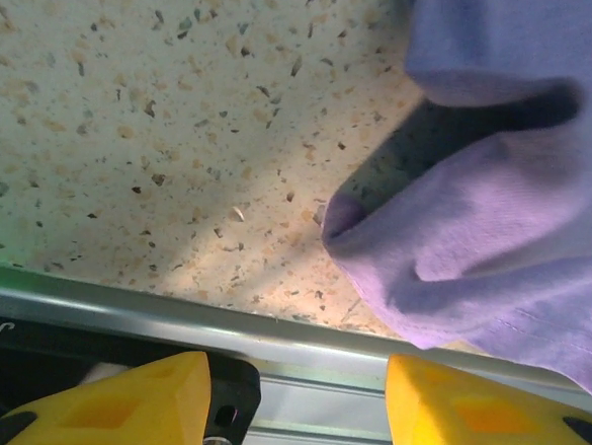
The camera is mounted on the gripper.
What's the camera depth reading for the surface at (27, 61)?
A: 2 cm
B: 1 cm
C: 9 cm
D: 4 cm
C

the camera and the surface at (338, 424) more than 21 cm apart?
A: Yes
B: No
B

How far is it from the surface at (56, 217) over to the surface at (97, 109)?
A: 3 cm
B: 1 cm
C: 2 cm
A

Camera distance of the surface at (71, 110)?
A: 9 cm
B: 18 cm
A

I'd like the distance from the camera to the surface at (56, 217).
A: 5 cm
B: 10 cm
B

Looking at this photo, what's the depth of the surface at (499, 5)?
A: 16 cm
B: 9 cm
C: 5 cm
D: 3 cm
B

How far away from the viewer does the surface at (401, 263) sit?
A: 7 cm
B: 11 cm
C: 5 cm
B

What's the distance from my viewpoint to the surface at (97, 109)?
A: 21 cm
B: 9 cm
C: 6 cm
D: 14 cm
B

